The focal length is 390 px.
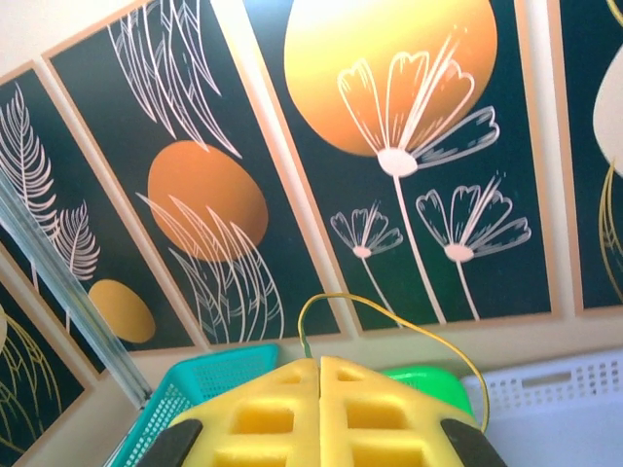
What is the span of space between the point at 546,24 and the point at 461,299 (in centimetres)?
39.3

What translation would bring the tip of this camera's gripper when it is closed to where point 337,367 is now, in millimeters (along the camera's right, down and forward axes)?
(4, -6, -9)

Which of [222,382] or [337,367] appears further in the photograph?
[222,382]

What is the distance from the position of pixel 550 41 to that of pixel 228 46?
0.402m

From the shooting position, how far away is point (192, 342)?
859 mm

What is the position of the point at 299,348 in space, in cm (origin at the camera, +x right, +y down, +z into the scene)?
(-2.4, 22.5, 77.7)

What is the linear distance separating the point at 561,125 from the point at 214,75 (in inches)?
18.38

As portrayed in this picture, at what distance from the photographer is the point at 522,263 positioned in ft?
1.862

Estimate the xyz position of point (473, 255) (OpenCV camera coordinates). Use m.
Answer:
(0.247, 0.027, 0.582)

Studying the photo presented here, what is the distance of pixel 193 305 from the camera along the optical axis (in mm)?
799

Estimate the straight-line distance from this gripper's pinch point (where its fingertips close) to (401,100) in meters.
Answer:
0.479

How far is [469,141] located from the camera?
508 mm

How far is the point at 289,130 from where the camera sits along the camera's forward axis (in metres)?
0.566

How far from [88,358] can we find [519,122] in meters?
0.980

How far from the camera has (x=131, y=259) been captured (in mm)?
782

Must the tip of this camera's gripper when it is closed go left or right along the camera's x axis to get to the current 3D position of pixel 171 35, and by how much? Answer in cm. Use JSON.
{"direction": "left", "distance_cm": 20.1}

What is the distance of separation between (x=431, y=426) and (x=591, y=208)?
574mm

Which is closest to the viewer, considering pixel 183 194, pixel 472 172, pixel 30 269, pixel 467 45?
pixel 467 45

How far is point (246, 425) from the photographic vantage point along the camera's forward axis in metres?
0.073

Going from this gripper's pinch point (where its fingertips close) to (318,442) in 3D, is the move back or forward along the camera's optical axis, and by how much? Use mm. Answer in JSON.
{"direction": "back", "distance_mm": 34}

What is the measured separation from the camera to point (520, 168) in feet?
1.663

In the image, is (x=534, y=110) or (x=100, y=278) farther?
(x=100, y=278)

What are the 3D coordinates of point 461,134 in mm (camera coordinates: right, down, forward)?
(199, -136, 506)

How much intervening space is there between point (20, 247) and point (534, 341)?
99.8 centimetres

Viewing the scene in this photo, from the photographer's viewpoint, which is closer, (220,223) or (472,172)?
(472,172)

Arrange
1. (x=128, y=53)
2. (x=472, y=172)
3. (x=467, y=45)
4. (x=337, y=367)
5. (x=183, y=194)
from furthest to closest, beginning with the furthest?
1. (x=183, y=194)
2. (x=128, y=53)
3. (x=472, y=172)
4. (x=467, y=45)
5. (x=337, y=367)

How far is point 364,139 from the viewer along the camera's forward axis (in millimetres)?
542
